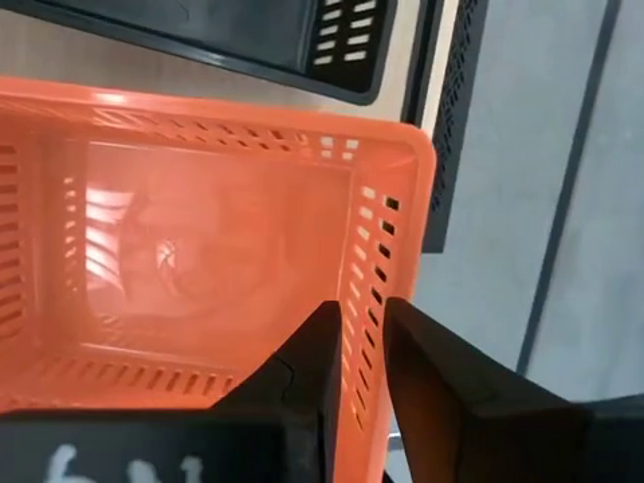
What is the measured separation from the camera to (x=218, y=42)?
210mm

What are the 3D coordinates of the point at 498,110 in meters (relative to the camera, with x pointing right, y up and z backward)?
(0.579, 0.429, -1.416)

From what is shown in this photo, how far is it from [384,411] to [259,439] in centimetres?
9.5

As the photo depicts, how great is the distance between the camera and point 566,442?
0.125 feet

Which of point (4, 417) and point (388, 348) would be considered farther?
point (388, 348)

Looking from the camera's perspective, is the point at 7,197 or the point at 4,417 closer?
the point at 4,417

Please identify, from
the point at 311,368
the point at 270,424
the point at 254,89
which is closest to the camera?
the point at 270,424

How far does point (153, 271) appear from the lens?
0.193 meters

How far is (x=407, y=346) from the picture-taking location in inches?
3.21

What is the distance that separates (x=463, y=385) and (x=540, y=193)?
68.08 inches

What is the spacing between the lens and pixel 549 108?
4.949 feet

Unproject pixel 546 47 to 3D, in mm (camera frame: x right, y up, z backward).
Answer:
(751, 648, -1438)

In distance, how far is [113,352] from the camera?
19.5 centimetres

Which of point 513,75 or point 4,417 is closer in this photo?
point 4,417

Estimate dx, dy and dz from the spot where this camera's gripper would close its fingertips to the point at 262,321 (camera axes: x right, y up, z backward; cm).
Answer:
(-3.7, -1.7, -8.7)

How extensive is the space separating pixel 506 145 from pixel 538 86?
0.229 meters

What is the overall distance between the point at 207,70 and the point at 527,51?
4.875ft

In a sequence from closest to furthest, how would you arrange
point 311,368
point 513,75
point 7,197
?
point 311,368
point 7,197
point 513,75

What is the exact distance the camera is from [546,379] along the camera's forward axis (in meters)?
1.891

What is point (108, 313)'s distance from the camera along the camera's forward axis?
19.5 cm

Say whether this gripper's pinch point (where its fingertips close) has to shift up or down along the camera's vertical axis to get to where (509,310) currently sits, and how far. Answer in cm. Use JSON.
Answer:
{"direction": "down", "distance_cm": 25.0}

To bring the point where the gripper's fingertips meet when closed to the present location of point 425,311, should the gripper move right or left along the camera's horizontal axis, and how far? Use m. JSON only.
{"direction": "right", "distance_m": 0.351}

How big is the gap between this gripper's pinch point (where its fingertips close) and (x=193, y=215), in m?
0.108

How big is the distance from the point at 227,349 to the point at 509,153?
1.497 metres

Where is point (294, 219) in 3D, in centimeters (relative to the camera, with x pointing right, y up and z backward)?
(-1.2, 1.0, -18.9)

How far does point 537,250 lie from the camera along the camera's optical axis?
65.42 inches

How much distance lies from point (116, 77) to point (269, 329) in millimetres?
149
